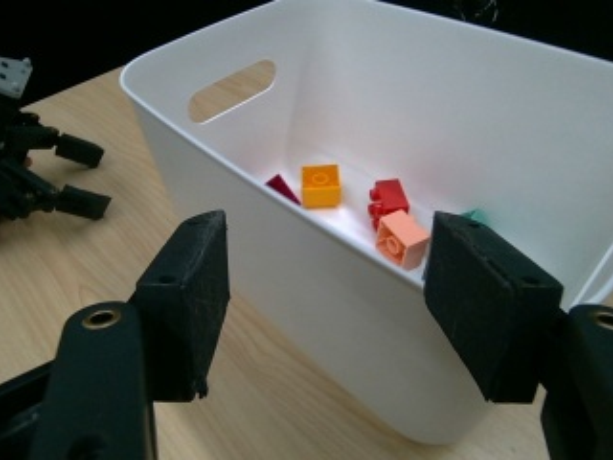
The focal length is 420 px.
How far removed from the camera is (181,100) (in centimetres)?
27.9

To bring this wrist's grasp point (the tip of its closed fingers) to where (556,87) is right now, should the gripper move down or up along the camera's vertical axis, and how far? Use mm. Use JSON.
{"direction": "up", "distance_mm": 89}

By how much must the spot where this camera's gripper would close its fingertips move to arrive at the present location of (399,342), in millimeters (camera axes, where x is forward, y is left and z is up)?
(47, -30, -34)

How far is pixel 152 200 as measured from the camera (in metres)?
0.381

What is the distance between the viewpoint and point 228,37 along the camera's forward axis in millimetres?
286

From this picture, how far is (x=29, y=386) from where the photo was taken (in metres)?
0.063

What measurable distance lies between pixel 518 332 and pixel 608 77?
0.210 meters

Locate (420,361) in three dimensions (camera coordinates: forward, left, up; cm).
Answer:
(15.8, -4.3, -4.9)

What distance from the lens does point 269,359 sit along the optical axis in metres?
0.270

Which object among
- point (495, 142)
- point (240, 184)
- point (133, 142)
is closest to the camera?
point (240, 184)

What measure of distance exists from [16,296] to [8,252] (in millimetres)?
53

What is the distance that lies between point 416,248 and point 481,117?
9.6 cm

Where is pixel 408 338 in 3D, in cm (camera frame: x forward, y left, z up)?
(15.1, -3.7, -3.9)

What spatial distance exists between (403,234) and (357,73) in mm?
135

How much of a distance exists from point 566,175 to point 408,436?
7.05 inches

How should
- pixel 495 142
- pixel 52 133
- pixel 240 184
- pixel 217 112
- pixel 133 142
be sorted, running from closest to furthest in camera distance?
pixel 240 184 → pixel 495 142 → pixel 52 133 → pixel 133 142 → pixel 217 112

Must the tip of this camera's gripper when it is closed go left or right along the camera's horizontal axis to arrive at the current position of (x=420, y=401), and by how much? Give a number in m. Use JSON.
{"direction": "right", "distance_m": 0.045}

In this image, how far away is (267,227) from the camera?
180 millimetres

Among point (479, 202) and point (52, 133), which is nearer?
point (479, 202)

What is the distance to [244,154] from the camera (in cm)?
34.7

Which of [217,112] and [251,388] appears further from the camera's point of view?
[217,112]

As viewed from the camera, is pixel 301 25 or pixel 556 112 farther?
pixel 301 25

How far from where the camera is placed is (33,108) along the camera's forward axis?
0.506 meters

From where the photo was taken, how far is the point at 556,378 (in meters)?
0.072

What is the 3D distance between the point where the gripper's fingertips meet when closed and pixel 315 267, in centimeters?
5.8

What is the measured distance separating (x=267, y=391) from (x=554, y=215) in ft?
0.705

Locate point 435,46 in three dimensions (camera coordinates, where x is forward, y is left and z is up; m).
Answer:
(0.275, -0.085, 0.120)
